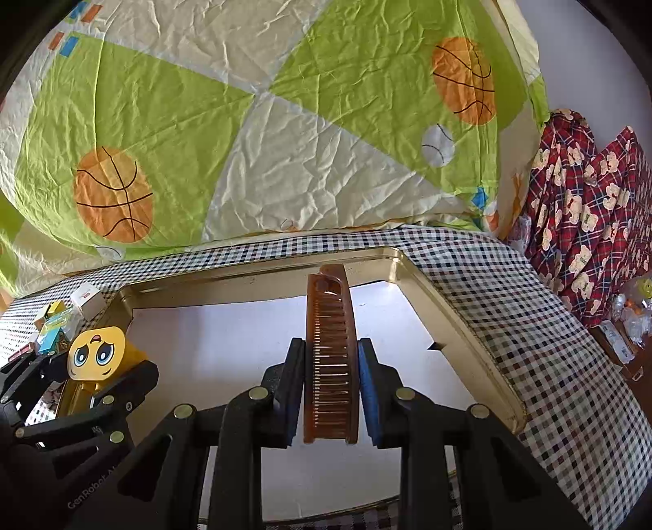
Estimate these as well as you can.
Prompt: Which is more close to camera, the surface at 425,260 or the surface at 479,307?
Response: The surface at 479,307.

Prompt: Which is more close to camera, the surface at 273,405 or the surface at 287,184?
Response: The surface at 273,405.

Prompt: Which is more close to camera, the surface at 296,457 or the surface at 237,213?
Response: The surface at 296,457.

Prompt: What's the camera depth reading for the surface at 278,372, in metres?
Response: 0.092 metres.

Prompt: What is the Euclidean distance between the surface at 425,260 and the surface at 278,372, in metres?
Response: 0.256 metres.

Prompt: Distance between the surface at 237,213 and the surface at 273,405 please
(Unit: metres)
Response: 0.297 metres.

